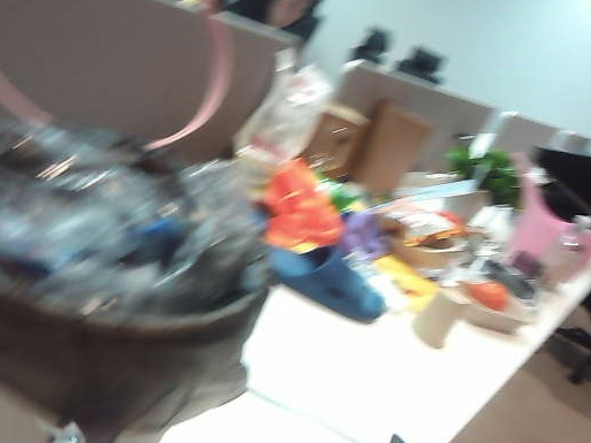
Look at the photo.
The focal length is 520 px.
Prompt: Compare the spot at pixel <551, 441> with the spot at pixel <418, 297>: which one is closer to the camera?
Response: spot at pixel <418, 297>

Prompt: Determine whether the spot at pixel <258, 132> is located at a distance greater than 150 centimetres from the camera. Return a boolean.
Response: False

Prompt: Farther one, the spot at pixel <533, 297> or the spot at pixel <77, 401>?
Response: spot at pixel <533, 297>

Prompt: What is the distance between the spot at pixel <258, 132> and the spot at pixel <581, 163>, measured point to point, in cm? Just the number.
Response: 78.1

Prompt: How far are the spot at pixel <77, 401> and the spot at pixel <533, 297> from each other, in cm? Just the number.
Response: 121.5

